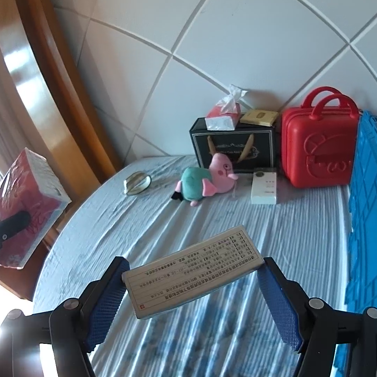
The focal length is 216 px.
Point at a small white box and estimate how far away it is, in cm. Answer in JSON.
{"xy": [263, 186], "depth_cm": 62.8}
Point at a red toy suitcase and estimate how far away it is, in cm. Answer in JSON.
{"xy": [317, 149], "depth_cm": 49.9}
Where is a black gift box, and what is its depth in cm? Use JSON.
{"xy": [233, 146], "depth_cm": 67.6}
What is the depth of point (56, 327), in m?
0.053
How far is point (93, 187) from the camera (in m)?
1.126
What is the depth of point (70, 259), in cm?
65.8
